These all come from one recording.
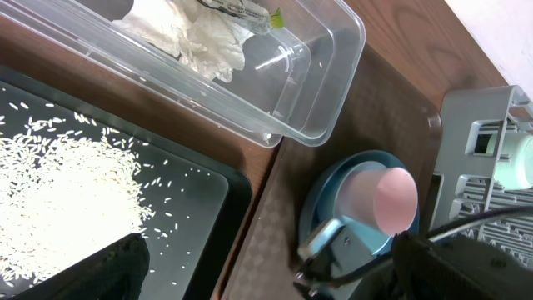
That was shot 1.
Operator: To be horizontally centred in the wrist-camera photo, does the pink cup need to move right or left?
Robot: Left.
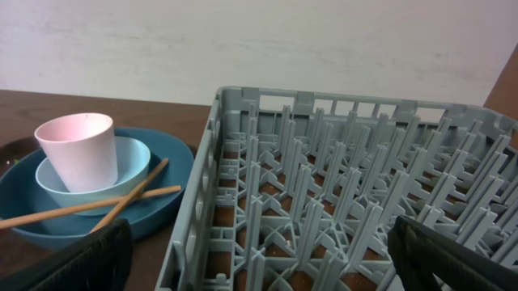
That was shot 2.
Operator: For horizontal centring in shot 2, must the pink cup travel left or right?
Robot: Right.
